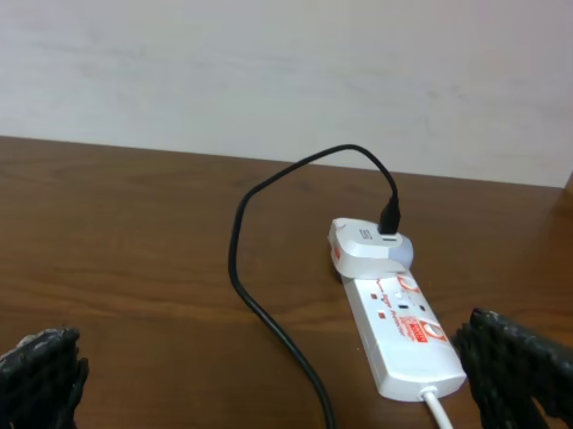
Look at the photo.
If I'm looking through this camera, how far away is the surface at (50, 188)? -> 45 centimeters
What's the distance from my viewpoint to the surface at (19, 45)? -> 52 centimeters
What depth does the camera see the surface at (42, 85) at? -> 54 centimeters
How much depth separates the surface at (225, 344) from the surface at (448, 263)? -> 15 centimeters
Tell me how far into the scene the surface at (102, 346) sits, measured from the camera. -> 28 centimeters
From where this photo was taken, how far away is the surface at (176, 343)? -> 29 centimeters
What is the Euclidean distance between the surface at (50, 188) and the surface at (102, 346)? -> 26 centimeters
